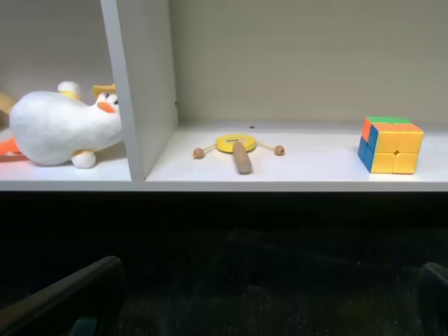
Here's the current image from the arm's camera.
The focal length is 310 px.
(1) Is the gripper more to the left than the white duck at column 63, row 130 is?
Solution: No
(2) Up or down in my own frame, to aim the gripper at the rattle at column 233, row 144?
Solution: down
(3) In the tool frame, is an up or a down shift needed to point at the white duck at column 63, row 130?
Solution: down
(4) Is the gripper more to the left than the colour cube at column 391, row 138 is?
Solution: Yes
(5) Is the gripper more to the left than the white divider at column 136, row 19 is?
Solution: No
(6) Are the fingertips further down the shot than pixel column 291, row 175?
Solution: Yes
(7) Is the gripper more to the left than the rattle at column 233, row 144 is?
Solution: No
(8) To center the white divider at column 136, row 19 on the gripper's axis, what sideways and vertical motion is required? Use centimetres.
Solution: 13.2 left / 6.4 up
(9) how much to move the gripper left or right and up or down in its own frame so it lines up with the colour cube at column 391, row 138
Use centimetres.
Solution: 12.1 right / 4.7 down
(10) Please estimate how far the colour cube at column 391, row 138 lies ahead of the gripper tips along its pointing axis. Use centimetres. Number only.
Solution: 22.6
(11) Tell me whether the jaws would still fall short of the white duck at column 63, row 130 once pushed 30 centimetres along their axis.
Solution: No
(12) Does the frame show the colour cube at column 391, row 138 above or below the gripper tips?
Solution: Above
